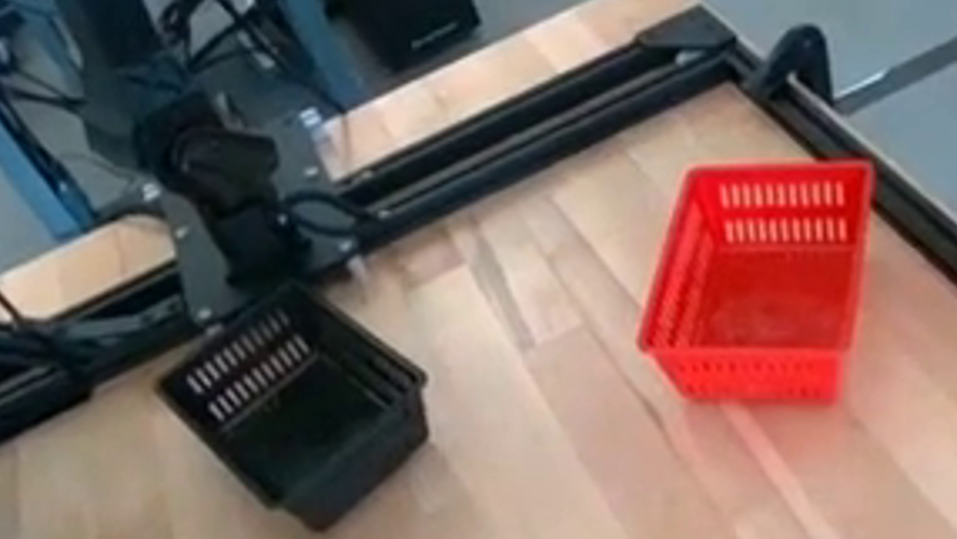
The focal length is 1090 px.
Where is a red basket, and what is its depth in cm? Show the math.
Location: (751, 309)
Opposite edges: (662, 267), (858, 290)
Size in the image = √((858 − 662)² + (290 − 267)²) = 197 px
Actual size ≈ 12.1 cm
Depth = focal length × actual size / size in the image = 1090 × 12.1 / 197 = 66.9 cm
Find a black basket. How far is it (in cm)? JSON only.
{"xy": [299, 393], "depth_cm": 69.7}
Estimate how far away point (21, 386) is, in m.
0.737
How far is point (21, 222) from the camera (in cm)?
224.7
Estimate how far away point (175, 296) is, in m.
0.772
